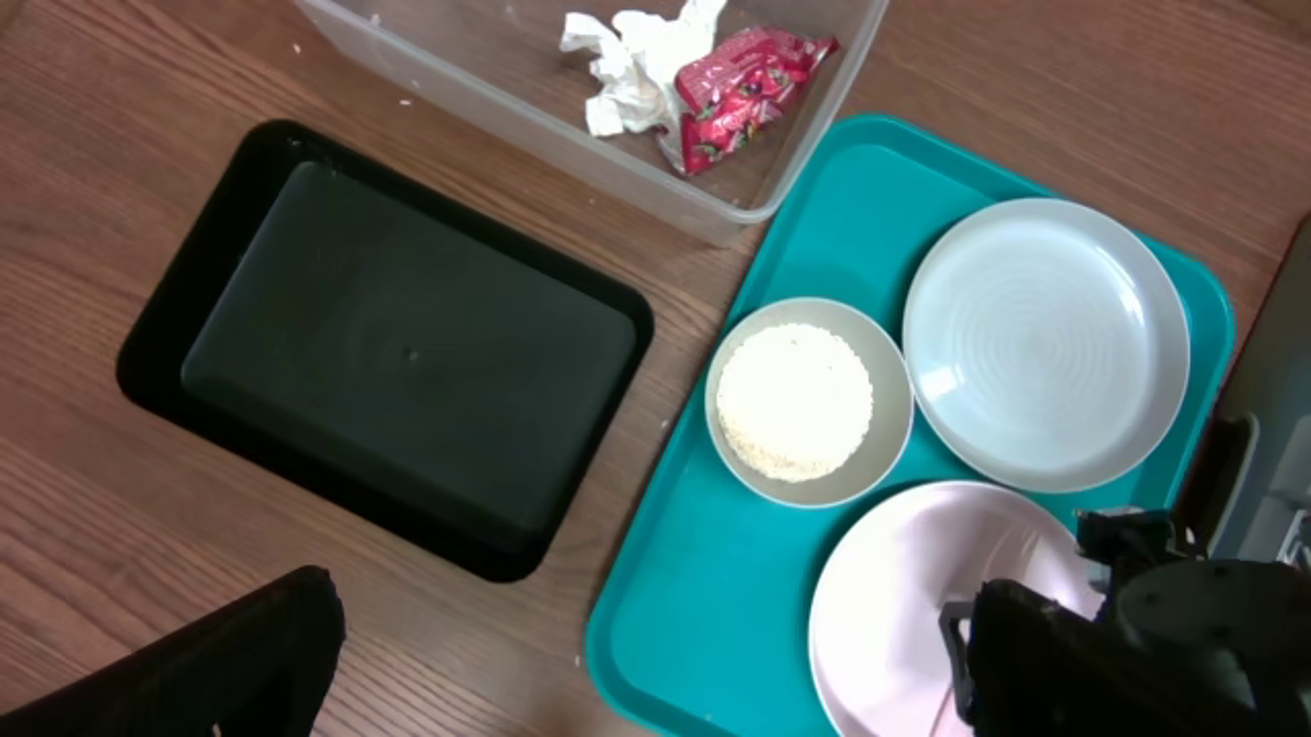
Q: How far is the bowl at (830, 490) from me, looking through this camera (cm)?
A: 39.7
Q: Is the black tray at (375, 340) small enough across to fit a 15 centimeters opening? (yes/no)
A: No.
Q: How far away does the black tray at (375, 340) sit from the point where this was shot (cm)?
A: 41.9
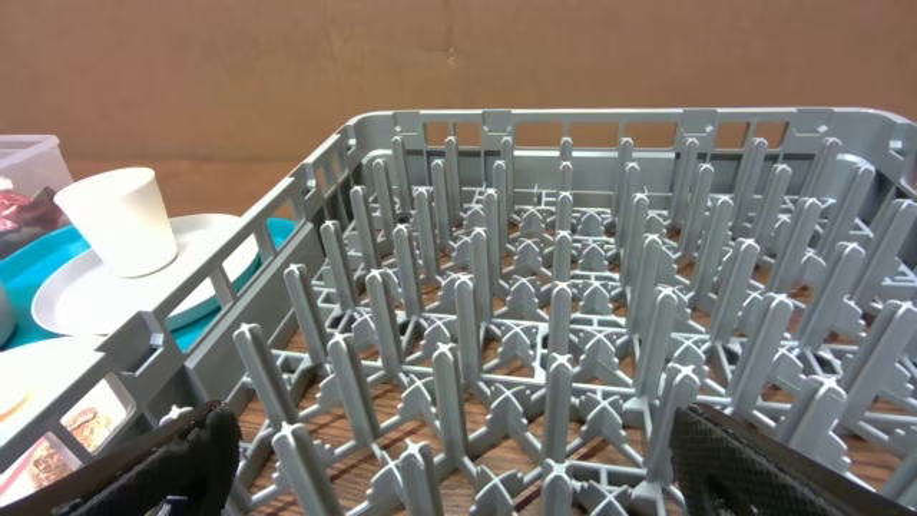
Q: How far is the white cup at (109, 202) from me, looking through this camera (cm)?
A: 38.7
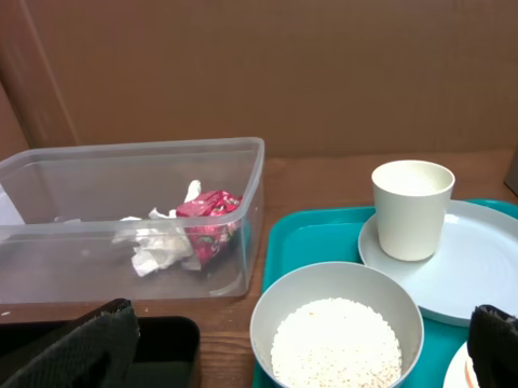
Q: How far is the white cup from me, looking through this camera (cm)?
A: 36.2
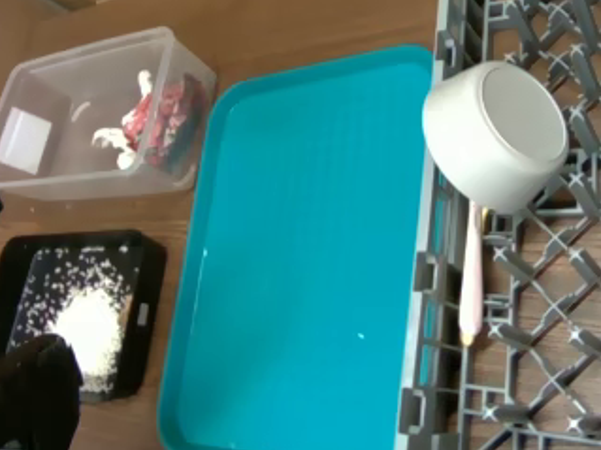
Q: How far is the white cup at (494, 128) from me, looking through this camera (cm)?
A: 42.9
